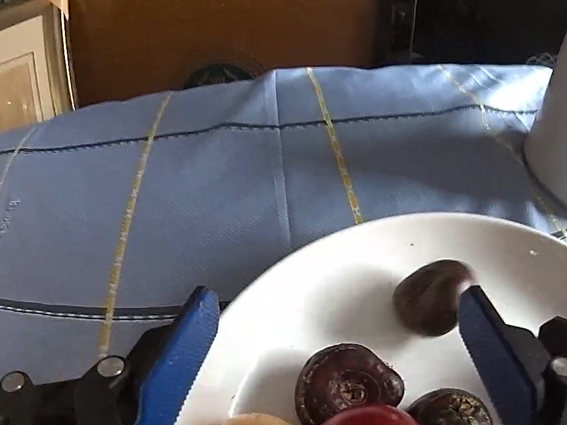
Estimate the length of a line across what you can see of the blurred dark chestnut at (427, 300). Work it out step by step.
True size ≈ 4.1 cm
Endpoints: (413, 333), (447, 258)
Size in the image = √((447 - 413)² + (333 - 258)²) = 82 px
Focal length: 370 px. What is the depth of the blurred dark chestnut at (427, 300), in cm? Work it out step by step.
Depth = focal length × true size / size in the image = 370 × 4.1 / 82 = 18.5 cm
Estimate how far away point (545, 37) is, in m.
0.96
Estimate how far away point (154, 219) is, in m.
0.23
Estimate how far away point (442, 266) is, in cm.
18.0
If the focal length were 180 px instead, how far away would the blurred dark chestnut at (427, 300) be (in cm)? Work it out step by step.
Depth = focal length × true size / size in the image = 180 × 4.1 / 82 = 9.0 cm
